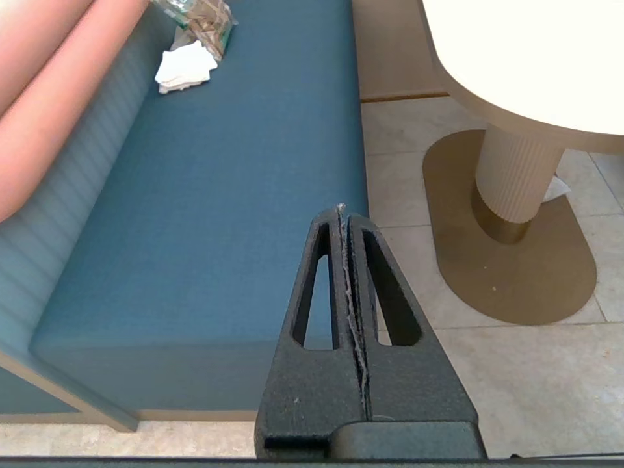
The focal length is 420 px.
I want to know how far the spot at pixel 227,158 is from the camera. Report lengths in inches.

Looks like 32.5 inches.

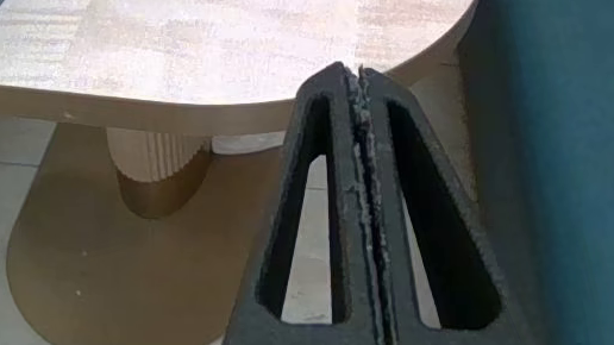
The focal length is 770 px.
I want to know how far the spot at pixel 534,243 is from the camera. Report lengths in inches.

Looks like 27.7 inches.

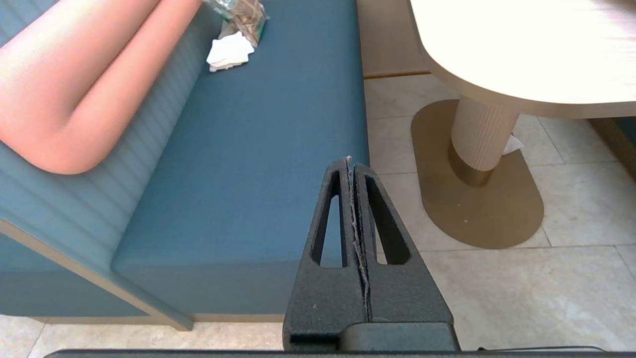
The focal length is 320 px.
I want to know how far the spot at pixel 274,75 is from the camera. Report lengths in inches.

Looks like 37.6 inches.

